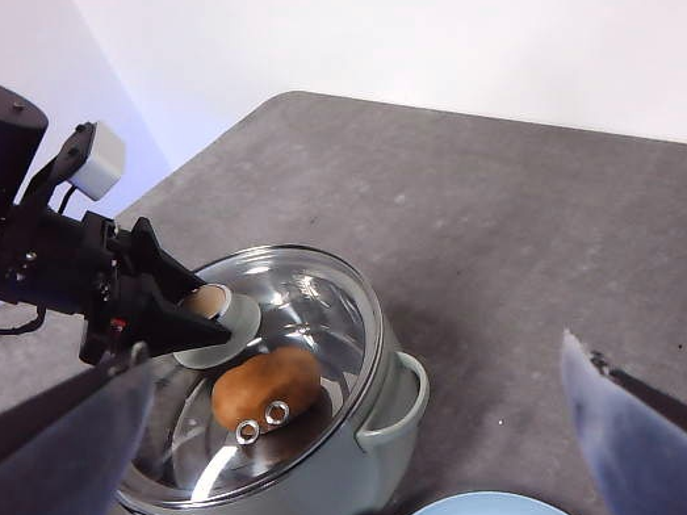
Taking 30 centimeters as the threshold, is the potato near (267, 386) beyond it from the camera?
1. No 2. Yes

2

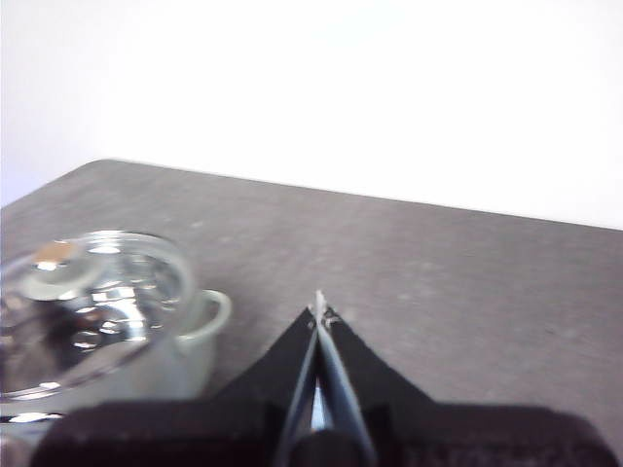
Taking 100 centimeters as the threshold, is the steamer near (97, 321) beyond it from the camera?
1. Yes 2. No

2

